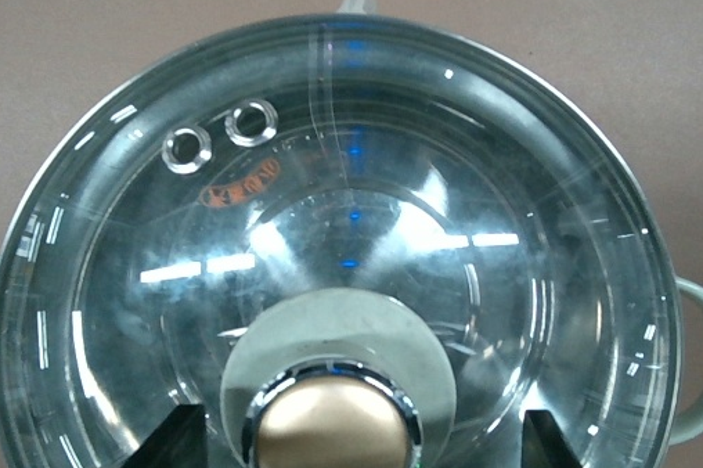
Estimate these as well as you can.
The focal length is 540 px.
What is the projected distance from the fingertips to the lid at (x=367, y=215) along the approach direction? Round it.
0.01 metres

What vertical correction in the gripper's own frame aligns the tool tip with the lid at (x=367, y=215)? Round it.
up 0.07 metres

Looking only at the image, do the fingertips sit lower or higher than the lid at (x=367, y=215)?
lower

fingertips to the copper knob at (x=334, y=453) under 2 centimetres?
no

